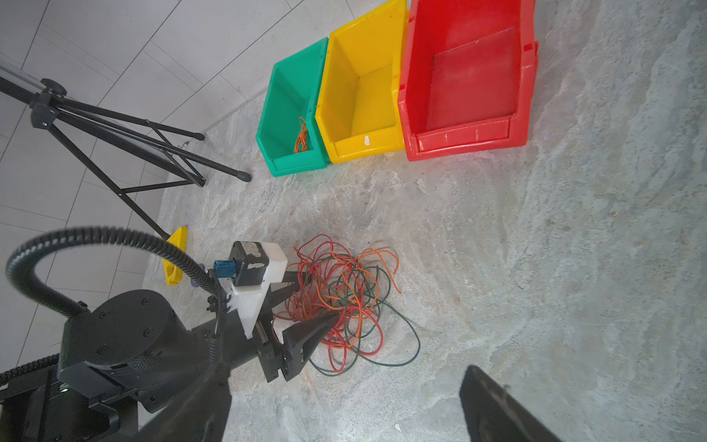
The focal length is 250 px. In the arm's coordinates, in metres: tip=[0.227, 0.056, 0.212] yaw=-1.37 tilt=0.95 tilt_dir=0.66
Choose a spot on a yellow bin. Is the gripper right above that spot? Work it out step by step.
Yellow bin: at (367, 147)
Going straight down, the gripper lands at: (447, 348)
Error right in the picture ≈ -0.067 m
Error up in the picture ≈ 0.239 m
Picture right, in the arm's axes = (cos(yaw), sin(yaw)) = (cos(-1.37), sin(-1.37)) = (0.199, -0.980)
Picture up, in the arm's axes = (-sin(yaw), cos(yaw)) = (0.980, 0.199)
Move = error right × picture right + error up × picture up = -0.067 × (0.199, -0.980) + 0.239 × (0.980, 0.199) = (0.221, 0.113) m
Goal = tip + move = (0.227, 0.056) + (0.221, 0.113) = (0.448, 0.169) m
Distance to move = √(0.221² + 0.113²) = 0.248 m
Lined up (within 0.02 m)? 0.248 ≥ 0.02, so no
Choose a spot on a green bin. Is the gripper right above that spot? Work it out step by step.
Green bin: at (267, 126)
Going straight down, the gripper lands at: (447, 348)
Error right in the picture ≈ -0.236 m
Error up in the picture ≈ 0.324 m
Picture right, in the arm's axes = (cos(yaw), sin(yaw)) = (cos(-1.37), sin(-1.37)) = (0.199, -0.980)
Picture up, in the arm's axes = (-sin(yaw), cos(yaw)) = (0.980, 0.199)
Move = error right × picture right + error up × picture up = -0.236 × (0.199, -0.980) + 0.324 × (0.980, 0.199) = (0.271, 0.296) m
Goal = tip + move = (0.227, 0.056) + (0.271, 0.296) = (0.498, 0.352) m
Distance to move = √(0.271² + 0.296²) = 0.401 m
Lined up (within 0.02 m)? 0.401 ≥ 0.02, so no
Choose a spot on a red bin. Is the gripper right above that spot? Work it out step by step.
Red bin: at (458, 141)
Going straight down, the gripper lands at: (447, 348)
Error right in the picture ≈ 0.046 m
Error up in the picture ≈ 0.202 m
Picture right, in the arm's axes = (cos(yaw), sin(yaw)) = (cos(-1.37), sin(-1.37)) = (0.199, -0.980)
Picture up, in the arm's axes = (-sin(yaw), cos(yaw)) = (0.980, 0.199)
Move = error right × picture right + error up × picture up = 0.046 × (0.199, -0.980) + 0.202 × (0.980, 0.199) = (0.207, -0.005) m
Goal = tip + move = (0.227, 0.056) + (0.207, -0.005) = (0.434, 0.051) m
Distance to move = √(0.207² + (-0.005)²) = 0.207 m
Lined up (within 0.02 m)? 0.207 ≥ 0.02, so no
